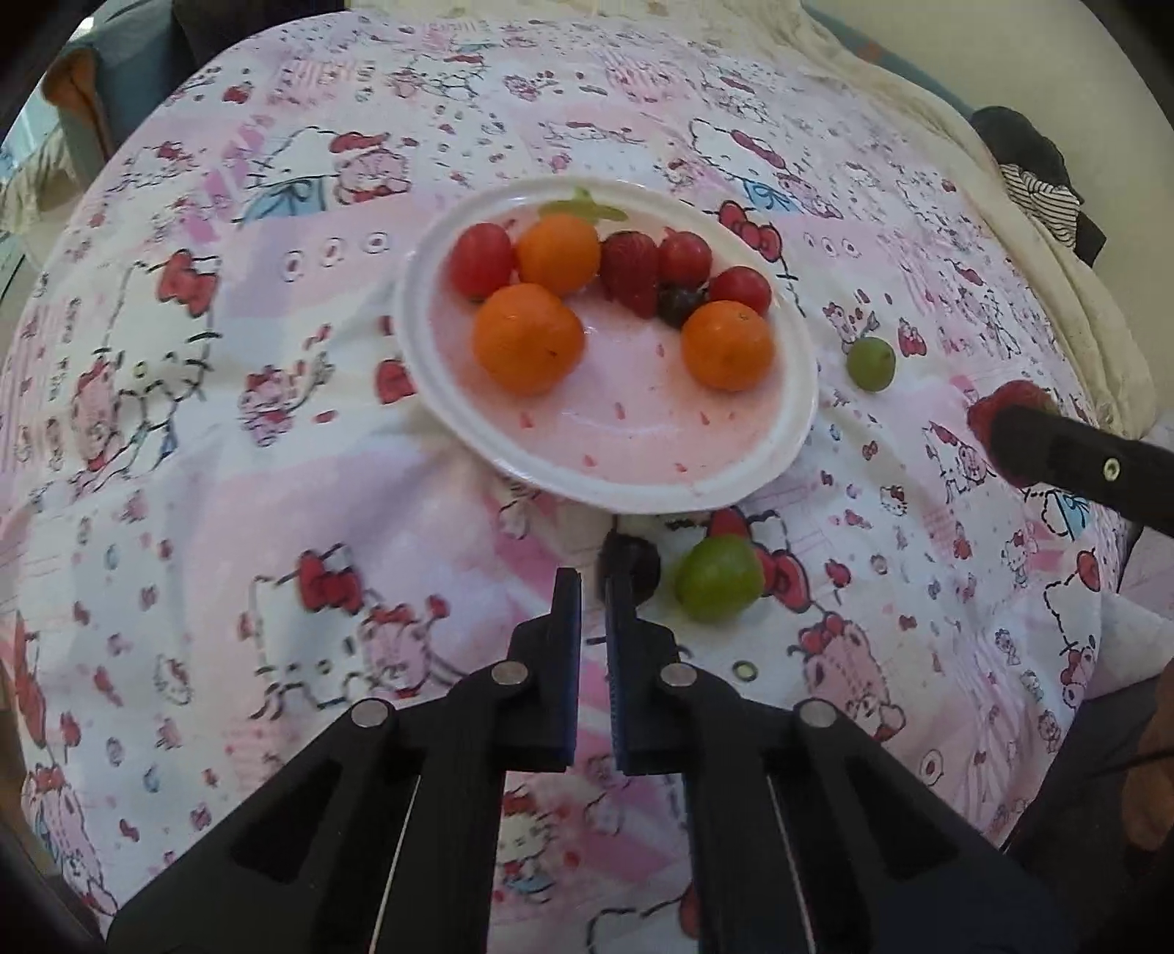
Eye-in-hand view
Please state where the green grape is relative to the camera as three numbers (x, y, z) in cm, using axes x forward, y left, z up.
(14.8, -4.4, -3.7)

